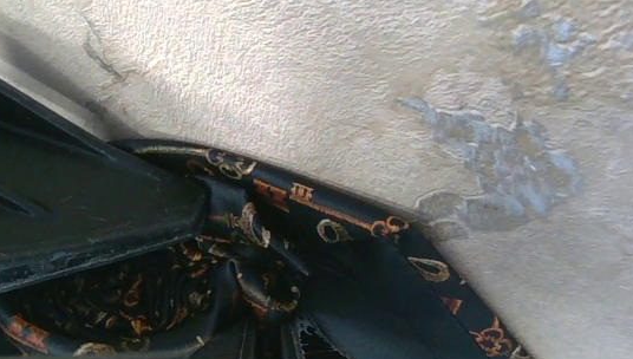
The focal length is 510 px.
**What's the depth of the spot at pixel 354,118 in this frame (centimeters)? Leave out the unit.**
9.7

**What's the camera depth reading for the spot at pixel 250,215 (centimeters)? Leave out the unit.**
12.1

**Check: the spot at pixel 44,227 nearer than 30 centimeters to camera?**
Yes

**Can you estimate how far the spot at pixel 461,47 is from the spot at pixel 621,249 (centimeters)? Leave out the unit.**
4.8

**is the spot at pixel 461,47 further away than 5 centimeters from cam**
Yes

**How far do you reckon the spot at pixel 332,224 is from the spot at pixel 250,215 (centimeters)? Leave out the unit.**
2.0

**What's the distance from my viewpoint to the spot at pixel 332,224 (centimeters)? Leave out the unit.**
11.4

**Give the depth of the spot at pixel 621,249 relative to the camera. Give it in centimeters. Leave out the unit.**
9.3

